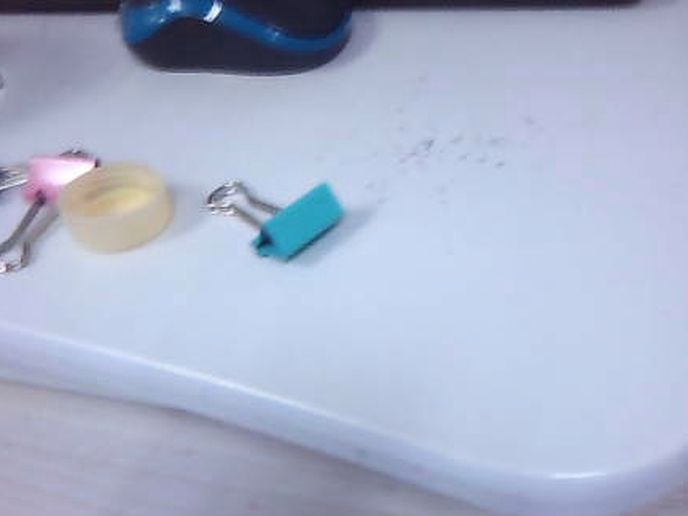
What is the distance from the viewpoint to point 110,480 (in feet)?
0.776

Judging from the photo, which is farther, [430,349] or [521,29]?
[521,29]

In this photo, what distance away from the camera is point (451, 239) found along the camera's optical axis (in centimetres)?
21.5

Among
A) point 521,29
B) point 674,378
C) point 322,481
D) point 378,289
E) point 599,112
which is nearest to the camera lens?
point 674,378

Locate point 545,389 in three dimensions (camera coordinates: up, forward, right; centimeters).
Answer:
(-3.1, 17.0, 4.8)

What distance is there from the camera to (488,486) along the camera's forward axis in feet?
0.521

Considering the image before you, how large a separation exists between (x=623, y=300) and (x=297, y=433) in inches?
3.62

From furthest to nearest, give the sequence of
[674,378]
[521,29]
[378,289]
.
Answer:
[521,29]
[378,289]
[674,378]

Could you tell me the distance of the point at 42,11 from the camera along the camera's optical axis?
387 mm

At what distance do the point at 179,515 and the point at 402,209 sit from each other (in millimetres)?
118

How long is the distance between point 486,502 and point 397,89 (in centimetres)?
17.3

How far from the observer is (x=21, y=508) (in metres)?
0.233

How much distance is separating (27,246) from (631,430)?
0.188 meters

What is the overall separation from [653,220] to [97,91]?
0.228 meters

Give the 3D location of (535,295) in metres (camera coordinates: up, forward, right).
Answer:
(-0.010, 0.193, 0.052)

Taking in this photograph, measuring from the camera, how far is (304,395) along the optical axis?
0.179 meters

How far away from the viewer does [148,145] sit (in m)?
0.278

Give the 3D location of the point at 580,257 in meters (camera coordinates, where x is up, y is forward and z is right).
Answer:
(0.000, 0.202, 0.067)

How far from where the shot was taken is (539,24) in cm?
31.1

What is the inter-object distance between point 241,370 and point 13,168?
0.142 meters

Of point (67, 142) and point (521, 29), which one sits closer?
point (67, 142)

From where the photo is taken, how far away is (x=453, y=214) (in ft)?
0.734

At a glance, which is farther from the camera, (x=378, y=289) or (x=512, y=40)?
(x=512, y=40)
